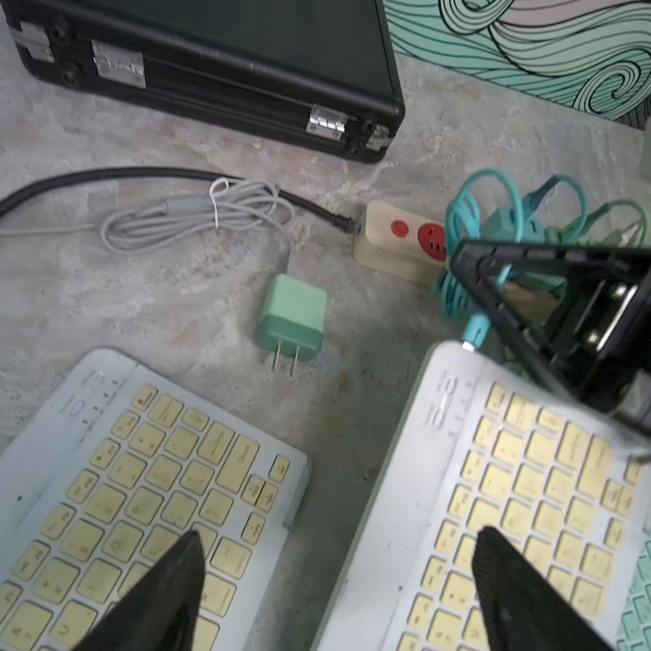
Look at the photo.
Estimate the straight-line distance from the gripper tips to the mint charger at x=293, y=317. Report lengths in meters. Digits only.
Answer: 0.161
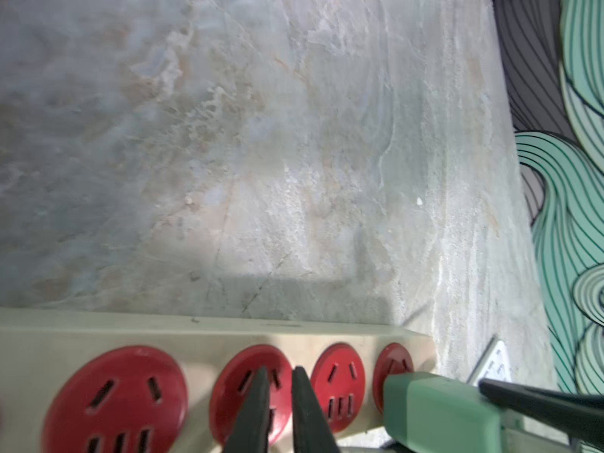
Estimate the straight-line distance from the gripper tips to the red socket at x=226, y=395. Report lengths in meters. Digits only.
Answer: 0.020
